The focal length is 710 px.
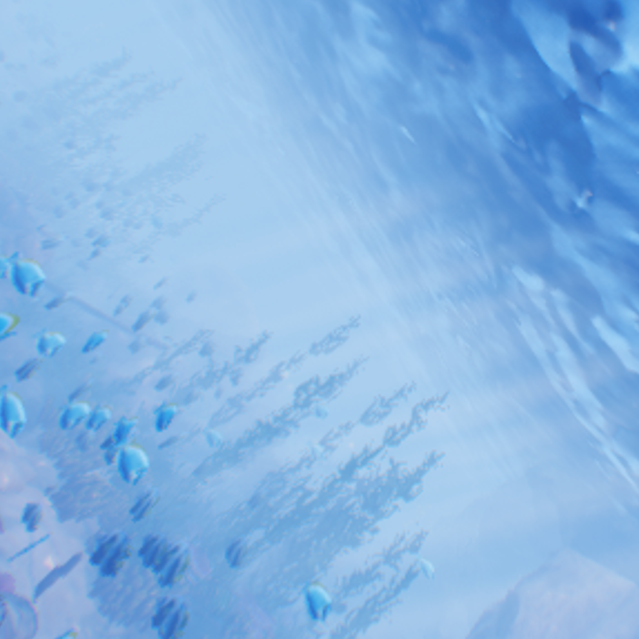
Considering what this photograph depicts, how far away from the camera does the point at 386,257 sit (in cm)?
3935

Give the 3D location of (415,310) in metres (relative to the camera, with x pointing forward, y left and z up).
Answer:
(42.01, -5.86, 0.70)

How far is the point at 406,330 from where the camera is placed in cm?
5075

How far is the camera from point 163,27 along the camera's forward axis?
67.3 meters

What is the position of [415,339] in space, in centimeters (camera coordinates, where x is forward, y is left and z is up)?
(4961, -691, -116)

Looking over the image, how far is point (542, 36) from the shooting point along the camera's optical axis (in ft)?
37.7

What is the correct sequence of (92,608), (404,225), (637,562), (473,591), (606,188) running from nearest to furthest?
(606,188) < (92,608) < (637,562) < (404,225) < (473,591)

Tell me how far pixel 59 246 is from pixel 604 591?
1986 cm

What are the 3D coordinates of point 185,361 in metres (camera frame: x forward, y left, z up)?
(34.27, 5.51, -1.56)

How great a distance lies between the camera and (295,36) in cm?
2679

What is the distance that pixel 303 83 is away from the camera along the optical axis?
99.9ft

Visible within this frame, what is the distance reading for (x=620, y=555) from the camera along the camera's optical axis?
26269 mm

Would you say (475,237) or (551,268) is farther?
(475,237)

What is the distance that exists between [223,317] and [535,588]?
3195 centimetres

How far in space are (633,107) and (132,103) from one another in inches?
1304

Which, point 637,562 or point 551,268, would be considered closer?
point 551,268

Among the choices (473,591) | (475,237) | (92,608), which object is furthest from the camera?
(473,591)

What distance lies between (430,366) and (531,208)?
3490 centimetres

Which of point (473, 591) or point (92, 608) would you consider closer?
point (92, 608)

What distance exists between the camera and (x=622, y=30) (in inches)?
371

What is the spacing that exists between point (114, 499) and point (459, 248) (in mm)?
13131

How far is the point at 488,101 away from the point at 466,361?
2411 centimetres

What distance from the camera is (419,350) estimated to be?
5115 cm
